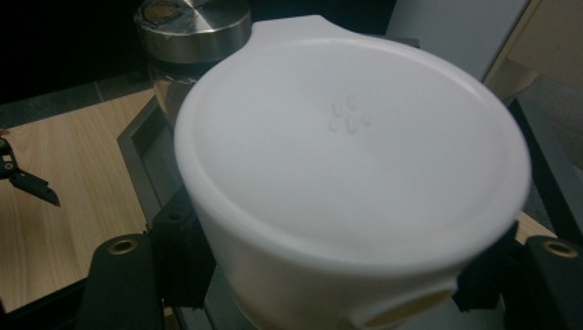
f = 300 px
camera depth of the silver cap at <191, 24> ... 13.2 centimeters
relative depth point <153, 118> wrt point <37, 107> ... -113.4 centimeters
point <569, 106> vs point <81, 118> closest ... Point <81, 118>
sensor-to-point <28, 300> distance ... 27.0 centimeters
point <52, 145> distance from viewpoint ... 40.1 centimeters
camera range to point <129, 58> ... 151.0 centimeters
